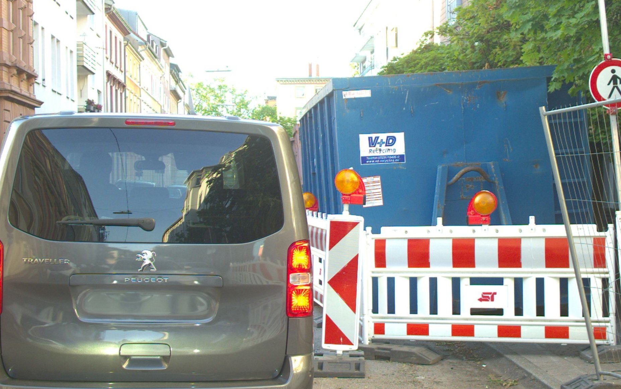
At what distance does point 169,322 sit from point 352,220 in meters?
5.60

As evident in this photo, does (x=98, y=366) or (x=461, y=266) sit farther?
(x=461, y=266)

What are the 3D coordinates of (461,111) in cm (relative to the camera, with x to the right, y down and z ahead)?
(149, -81, 1139)

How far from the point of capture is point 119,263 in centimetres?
578

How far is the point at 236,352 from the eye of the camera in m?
5.89

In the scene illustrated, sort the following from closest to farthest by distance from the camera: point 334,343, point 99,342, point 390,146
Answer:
point 99,342 → point 334,343 → point 390,146

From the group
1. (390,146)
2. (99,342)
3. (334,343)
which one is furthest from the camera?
(390,146)

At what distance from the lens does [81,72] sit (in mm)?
48033

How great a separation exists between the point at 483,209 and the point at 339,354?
268 centimetres

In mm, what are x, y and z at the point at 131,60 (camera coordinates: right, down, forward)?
(-10625, -7833, 68188)

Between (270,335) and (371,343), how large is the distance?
152 inches

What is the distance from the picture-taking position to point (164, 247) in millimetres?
5920

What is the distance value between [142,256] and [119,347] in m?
0.47

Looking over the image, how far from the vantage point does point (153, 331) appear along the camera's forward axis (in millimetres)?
5832

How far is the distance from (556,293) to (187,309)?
6353 millimetres

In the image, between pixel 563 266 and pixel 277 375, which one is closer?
pixel 277 375

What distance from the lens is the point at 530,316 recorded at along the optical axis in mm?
11347

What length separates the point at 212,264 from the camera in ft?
19.1

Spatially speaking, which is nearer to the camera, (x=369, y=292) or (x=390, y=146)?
(x=369, y=292)

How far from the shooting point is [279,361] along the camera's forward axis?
5.88 metres

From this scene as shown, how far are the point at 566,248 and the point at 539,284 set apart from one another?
1942mm

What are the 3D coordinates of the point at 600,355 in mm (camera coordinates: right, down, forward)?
(1956, 1074, 7777)

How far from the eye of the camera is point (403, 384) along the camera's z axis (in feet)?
30.9
